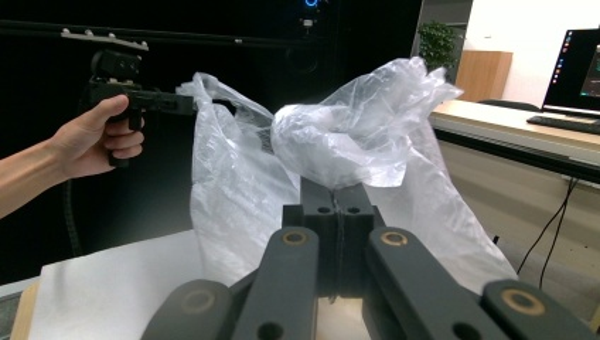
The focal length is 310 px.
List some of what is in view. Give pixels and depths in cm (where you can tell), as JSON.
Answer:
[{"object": "desk", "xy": [511, 121], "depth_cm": 142.8}, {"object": "bag", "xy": [354, 133]}]

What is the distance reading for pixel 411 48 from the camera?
1304 mm

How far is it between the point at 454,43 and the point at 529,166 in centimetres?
485.2

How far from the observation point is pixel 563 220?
1.185m

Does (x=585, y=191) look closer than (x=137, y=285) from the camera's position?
No

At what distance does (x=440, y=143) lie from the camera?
1515 millimetres

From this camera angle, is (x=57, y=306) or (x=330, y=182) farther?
(x=57, y=306)

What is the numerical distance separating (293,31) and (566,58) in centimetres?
131.5

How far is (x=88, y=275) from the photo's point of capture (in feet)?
1.514

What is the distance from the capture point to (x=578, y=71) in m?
1.406

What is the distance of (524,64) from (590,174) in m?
4.610

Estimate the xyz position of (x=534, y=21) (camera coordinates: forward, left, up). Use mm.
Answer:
(4202, -3229, 2030)

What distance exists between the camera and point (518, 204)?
1291mm

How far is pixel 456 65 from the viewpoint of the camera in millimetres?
5311

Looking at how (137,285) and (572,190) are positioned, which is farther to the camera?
(572,190)

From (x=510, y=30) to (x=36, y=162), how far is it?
18.772 feet

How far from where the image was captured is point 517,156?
95.7 centimetres

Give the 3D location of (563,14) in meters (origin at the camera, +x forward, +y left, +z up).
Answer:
(3.910, -3.375, 1.974)
